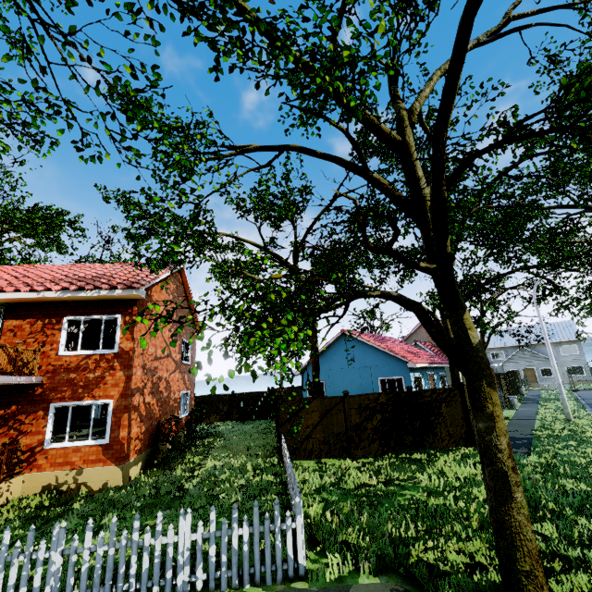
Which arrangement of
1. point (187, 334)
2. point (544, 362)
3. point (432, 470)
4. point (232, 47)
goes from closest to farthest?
point (232, 47) → point (432, 470) → point (187, 334) → point (544, 362)

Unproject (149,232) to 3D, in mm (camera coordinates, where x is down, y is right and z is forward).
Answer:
(-1526, -3531, 7129)

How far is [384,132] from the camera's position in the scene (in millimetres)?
6516

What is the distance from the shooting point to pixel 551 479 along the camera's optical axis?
8477 mm

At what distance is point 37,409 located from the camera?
1002 centimetres

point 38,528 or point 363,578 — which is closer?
point 363,578

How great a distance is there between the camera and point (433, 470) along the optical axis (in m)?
9.84

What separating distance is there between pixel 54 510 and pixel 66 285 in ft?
23.8

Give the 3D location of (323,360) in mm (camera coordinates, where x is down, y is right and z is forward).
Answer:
(5722, 2429, 26344)

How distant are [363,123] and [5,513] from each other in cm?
1354

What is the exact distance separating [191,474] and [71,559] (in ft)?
20.0

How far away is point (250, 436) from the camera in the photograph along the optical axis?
17016mm

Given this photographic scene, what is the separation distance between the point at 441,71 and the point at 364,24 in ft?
15.4

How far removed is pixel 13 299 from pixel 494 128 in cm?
1599

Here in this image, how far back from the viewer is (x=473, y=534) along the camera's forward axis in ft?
19.3

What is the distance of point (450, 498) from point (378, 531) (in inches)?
94.8

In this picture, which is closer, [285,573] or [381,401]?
[285,573]

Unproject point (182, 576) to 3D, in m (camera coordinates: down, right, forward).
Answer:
(4.61, -1.86, 4.86)

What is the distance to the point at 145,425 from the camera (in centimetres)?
1176

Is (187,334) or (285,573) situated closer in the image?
(285,573)

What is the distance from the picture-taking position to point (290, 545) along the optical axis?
5117 mm

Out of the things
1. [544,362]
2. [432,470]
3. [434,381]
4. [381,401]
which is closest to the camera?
[432,470]

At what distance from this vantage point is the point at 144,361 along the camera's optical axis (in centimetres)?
1188
